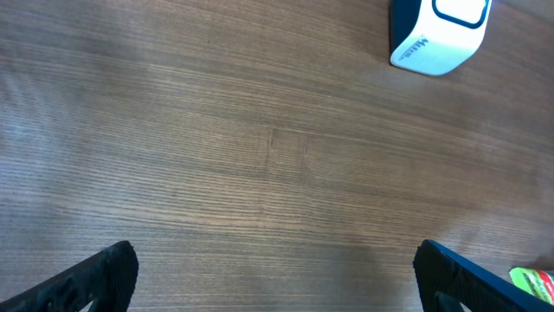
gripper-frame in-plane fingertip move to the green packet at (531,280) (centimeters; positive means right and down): [29.1, 19.5]
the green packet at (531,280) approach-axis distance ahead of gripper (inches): 6.1
